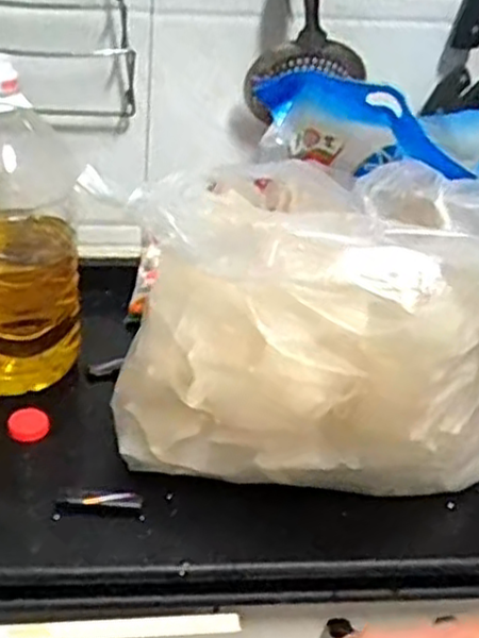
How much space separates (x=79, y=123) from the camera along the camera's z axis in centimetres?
91.0

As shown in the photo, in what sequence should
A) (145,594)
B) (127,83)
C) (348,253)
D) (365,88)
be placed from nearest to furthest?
(348,253)
(145,594)
(365,88)
(127,83)

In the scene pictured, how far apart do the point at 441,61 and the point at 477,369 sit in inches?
17.86

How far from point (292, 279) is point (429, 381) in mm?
134

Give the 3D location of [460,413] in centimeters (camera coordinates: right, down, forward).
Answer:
(18.2, 7.9, 66.7)

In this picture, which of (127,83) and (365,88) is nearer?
(365,88)

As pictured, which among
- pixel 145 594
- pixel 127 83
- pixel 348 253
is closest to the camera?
pixel 348 253

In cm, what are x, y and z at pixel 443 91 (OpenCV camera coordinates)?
(23.5, -26.5, 93.8)

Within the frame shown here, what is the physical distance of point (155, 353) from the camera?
26.19 inches

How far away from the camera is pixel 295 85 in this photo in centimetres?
82.0

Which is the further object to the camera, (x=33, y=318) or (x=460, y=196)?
(x=33, y=318)

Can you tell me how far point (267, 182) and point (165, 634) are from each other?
455 mm

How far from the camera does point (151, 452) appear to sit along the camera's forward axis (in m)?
0.692

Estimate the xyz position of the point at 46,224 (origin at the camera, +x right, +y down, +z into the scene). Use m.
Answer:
(-0.207, -0.101, 0.810)

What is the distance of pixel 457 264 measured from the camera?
0.607m

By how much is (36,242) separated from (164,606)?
392mm

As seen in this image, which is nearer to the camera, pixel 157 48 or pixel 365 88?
pixel 365 88

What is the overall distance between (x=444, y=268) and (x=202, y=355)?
0.652 feet

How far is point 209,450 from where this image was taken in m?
0.673

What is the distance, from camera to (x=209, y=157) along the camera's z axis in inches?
37.75

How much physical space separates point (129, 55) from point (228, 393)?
1.379 ft

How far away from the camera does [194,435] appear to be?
26.39 inches

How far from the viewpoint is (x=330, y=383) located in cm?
61.3
